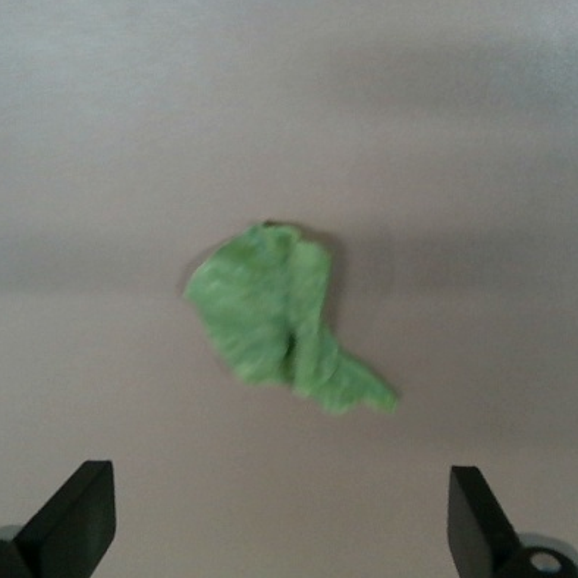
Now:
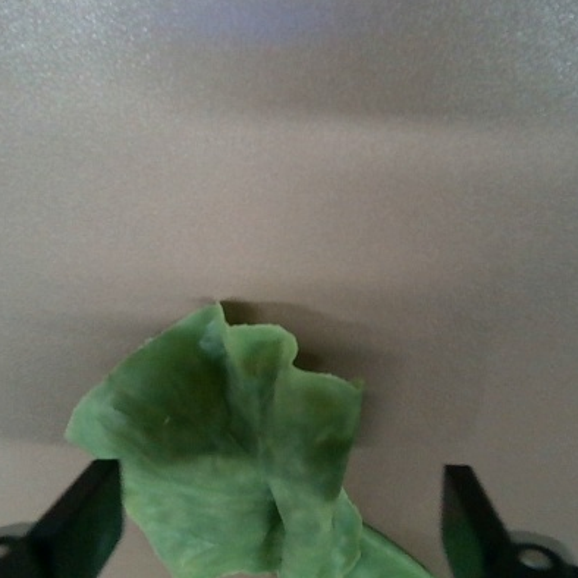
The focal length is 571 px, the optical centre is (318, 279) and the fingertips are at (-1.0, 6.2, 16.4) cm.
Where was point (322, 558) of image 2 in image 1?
[316, 362]
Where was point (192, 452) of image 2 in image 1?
[247, 301]
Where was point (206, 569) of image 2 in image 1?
[253, 375]
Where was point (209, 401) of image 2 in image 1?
[260, 266]
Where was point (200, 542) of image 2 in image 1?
[250, 359]
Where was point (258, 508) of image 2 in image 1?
[281, 335]
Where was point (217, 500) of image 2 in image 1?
[260, 331]
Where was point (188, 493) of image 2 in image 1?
[244, 328]
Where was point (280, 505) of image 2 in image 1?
[293, 331]
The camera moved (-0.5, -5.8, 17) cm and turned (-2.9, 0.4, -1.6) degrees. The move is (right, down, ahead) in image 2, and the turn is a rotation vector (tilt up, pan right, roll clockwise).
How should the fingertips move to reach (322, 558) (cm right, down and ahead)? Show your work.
Match in image 1: (316, 362)
Lens distortion: small
Corrected for the turn = (316, 362) rotated by (2.9, -0.4, 1.6) degrees = (310, 333)
Disparity in y = 333 - 558 = -225 px
Pixels from centre = 333 - 279 = 54 px
Depth = (focal length * move down - pixels from centre * move ahead) / disparity = (571 * (-5.8) - 54 * 17) / (-225) = (-3311.8 - 918) / (-225) = -4229.8 / (-225) = 18.8 cm
Right of the camera = (x - centre x) * depth / focal length = (322 - 318) * 18.8 / 571 = 0.1 cm
Down from the camera = (y - centre y) * depth / focal length = (558 - 279) * 18.8 / 571 = 9.2 cm
From the fingertips = (right, down, depth) - fingertips = (0.1, 9.2, 18.8) - (-1.0, 6.2, 16.4) = (1.1, 3.0, 2.4) cm
Would closing now pinch that exact spot? no
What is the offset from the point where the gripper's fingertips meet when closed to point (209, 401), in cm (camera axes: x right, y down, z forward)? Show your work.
Match in image 1: (260, 266)
Lens distortion: small
Corrected for the turn = (260, 266) rotated by (2.9, -0.4, 1.6) degrees = (257, 235)
Disparity in y = 235 - 401 = -166 px
Pixels from centre = 235 - 279 = -44 px
Depth = (focal length * move down - pixels from centre * move ahead) / disparity = (571 * (-5.8) - (-44) * 17) / (-166) = (-3311.8 - (-748)) / (-166) = -2563.8 / (-166) = 15.4 cm
Right of the camera = (x - centre x) * depth / focal length = (209 - 318) * 15.4 / 571 = -2.9 cm
Down from the camera = (y - centre y) * depth / focal length = (401 - 279) * 15.4 / 571 = 3.3 cm
From the fingertips = (right, down, depth) - fingertips = (-2.9, 3.3, 15.4) - (-1.0, 6.2, 16.4) = (-1.9, -2.9, -1.0) cm
Would closing now pinch that exact spot? no
